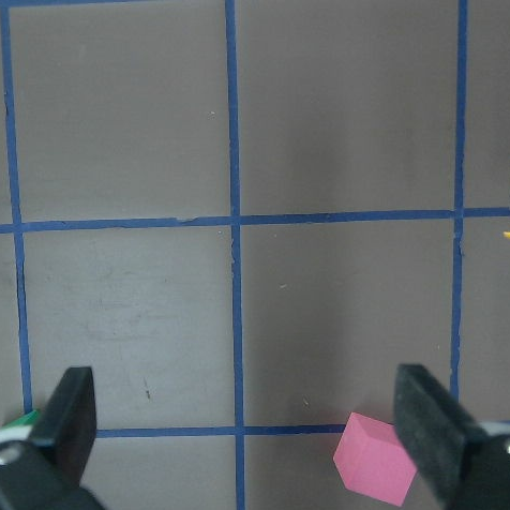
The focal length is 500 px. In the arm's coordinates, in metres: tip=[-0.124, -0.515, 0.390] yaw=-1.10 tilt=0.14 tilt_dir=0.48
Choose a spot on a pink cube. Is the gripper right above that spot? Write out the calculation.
Pink cube: pixel (376, 468)
Where the gripper would land: (227, 265)
Error right in the picture ~ 0.145 m
Error up in the picture ~ -0.202 m
Picture right, in the arm's axes = (cos(yaw), sin(yaw)) = (cos(-1.10), sin(-1.10)) = (0.454, -0.891)
Picture up, in the arm's axes = (-sin(yaw), cos(yaw)) = (0.891, 0.454)
Move = error right * picture right + error up * picture up = 0.145 * (0.454, -0.891) + (-0.202) * (0.891, 0.454) = (-0.114, -0.221) m
Target = tip + move = (-0.124, -0.515) + (-0.114, -0.221) = (-0.238, -0.736) m
Distance to move = sqrt((-0.114)**2 + (-0.221)**2) = 0.249 m
Lined up (within 0.02 m)? 0.249 >= 0.02, so no
